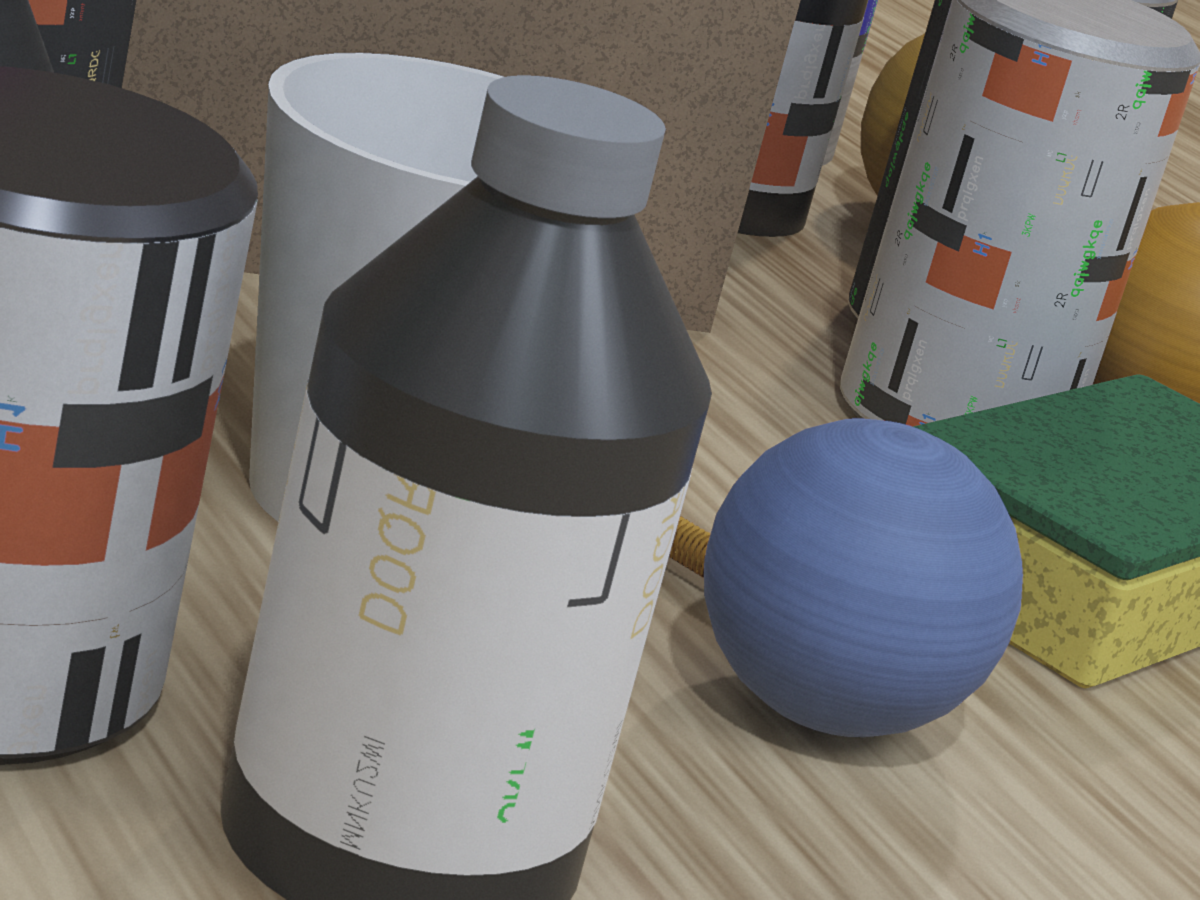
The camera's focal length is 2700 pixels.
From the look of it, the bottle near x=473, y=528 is 43.7 centimetres from the camera.
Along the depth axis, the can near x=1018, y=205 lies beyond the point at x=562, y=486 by 25.4 centimetres.
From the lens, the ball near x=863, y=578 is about 53.5 centimetres away.
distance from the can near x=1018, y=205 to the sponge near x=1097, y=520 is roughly 10.5 centimetres
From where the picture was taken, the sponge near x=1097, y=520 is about 62.1 centimetres away.
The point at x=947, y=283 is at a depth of 70.3 centimetres.
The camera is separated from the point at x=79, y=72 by 59.5 centimetres.
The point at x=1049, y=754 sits 58.8 centimetres from the camera.
